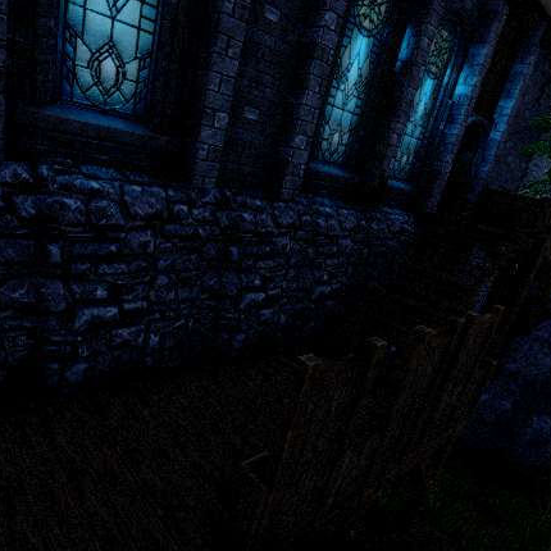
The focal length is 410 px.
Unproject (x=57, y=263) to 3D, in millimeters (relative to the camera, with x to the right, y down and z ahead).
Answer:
(-2746, -149, 4932)

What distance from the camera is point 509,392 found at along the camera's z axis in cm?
1355

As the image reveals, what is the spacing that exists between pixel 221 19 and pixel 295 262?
4301mm

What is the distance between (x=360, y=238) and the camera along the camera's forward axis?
9.72 metres

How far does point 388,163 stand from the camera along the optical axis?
31.9 feet

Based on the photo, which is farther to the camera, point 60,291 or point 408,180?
point 408,180

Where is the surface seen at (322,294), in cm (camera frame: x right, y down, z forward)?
(99, 42, 909)

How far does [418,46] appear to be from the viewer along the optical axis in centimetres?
895

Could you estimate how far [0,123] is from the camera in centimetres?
423

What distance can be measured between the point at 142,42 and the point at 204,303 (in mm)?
3926

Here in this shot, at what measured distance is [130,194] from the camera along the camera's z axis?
5510 millimetres

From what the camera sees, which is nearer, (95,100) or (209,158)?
(95,100)

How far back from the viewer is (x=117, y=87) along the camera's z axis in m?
5.43

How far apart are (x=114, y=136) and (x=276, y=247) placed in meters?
3.43

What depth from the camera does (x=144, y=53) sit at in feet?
18.1

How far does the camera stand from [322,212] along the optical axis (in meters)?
8.68

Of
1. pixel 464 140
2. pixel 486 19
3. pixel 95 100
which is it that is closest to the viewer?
pixel 95 100

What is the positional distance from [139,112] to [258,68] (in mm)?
2239

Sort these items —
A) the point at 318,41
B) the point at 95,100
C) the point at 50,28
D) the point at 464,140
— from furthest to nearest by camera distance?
the point at 464,140, the point at 318,41, the point at 95,100, the point at 50,28

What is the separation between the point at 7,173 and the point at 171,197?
2.14 metres

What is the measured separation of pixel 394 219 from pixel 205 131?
20.3 feet

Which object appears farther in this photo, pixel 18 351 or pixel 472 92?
pixel 472 92

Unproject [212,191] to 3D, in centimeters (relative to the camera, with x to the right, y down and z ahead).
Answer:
(-108, -139, 680)
